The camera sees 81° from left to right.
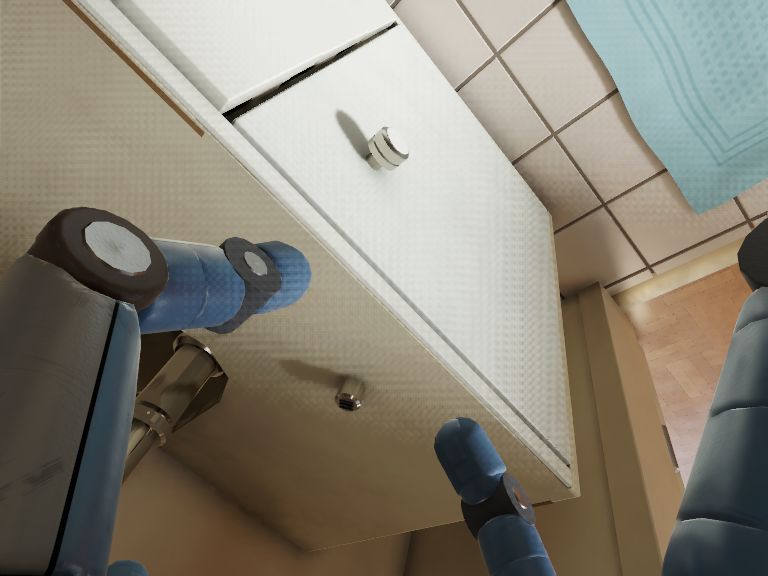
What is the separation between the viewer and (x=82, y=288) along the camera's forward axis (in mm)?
72

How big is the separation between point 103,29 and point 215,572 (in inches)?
21.83

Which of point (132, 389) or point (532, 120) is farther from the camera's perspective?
point (532, 120)

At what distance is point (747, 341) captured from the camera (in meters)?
0.063

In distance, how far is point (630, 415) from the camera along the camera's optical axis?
0.632 meters

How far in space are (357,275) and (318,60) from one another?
0.233 m

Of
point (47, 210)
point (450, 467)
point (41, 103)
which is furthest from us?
point (47, 210)

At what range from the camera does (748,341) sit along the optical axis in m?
0.063

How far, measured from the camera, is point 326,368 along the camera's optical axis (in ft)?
1.233

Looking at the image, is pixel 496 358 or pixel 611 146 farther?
pixel 611 146

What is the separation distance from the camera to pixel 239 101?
0.983ft

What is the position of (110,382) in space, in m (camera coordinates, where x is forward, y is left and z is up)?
(0.066, 0.040, -0.014)

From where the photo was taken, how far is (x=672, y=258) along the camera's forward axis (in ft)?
2.703

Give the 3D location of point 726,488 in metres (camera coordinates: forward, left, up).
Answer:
(0.052, -0.039, -0.023)

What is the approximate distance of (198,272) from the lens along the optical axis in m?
0.101

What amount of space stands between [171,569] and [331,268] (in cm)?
42.5

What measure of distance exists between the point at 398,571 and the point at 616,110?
2.642 feet

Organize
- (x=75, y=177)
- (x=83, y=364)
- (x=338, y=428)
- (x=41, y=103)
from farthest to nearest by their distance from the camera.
(x=338, y=428) > (x=75, y=177) > (x=41, y=103) > (x=83, y=364)

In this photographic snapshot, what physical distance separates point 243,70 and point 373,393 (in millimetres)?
263

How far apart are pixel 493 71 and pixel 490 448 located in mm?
692

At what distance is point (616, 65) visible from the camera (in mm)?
665

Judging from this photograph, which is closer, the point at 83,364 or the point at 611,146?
the point at 83,364

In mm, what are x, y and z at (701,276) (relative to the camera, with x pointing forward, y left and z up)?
(831, -587, 21)
